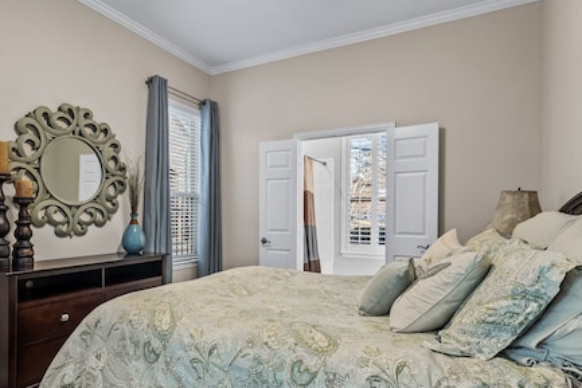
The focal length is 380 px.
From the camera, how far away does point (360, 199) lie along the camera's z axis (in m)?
5.65

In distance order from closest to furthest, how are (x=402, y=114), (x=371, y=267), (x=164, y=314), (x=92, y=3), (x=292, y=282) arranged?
(x=164, y=314) → (x=292, y=282) → (x=92, y=3) → (x=402, y=114) → (x=371, y=267)

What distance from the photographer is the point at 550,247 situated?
1.50m

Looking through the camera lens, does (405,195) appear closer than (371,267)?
Yes

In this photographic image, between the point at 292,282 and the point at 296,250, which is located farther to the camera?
the point at 296,250

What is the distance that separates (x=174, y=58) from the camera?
4.13 m

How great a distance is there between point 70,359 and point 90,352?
113mm

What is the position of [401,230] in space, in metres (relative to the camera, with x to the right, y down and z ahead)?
(1.01, 0.35, 3.67)

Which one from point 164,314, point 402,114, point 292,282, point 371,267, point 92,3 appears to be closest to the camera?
point 164,314

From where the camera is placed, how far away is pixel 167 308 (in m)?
1.50

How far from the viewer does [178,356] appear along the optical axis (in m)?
1.32

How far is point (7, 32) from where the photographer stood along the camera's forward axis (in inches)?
99.9

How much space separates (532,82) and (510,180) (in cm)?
82

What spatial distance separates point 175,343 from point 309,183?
4401 mm

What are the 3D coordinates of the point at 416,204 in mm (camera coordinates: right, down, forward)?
(1126, 109, 3624)

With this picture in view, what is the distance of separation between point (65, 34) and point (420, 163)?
3.26m

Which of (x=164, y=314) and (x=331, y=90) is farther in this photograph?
(x=331, y=90)

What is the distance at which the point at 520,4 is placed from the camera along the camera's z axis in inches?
136

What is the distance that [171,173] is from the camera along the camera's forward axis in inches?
161

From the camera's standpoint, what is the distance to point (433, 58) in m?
3.74

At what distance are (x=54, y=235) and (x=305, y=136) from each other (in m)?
2.63

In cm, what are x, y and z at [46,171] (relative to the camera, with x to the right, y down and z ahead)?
(-187, -17, 271)

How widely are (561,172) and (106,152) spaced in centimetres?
348
